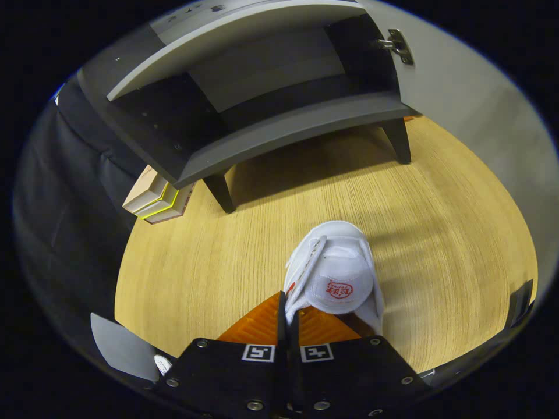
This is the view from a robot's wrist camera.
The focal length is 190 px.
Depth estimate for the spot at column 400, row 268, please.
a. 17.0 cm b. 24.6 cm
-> a
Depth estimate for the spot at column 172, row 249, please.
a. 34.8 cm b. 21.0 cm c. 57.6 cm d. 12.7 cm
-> a
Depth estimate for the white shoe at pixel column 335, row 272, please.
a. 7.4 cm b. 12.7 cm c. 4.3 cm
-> b
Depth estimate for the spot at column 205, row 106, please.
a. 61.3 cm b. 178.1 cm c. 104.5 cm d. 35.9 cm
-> d
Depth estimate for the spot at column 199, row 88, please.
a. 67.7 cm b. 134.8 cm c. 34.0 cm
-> c
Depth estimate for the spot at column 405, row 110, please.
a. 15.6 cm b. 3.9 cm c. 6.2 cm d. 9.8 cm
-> a
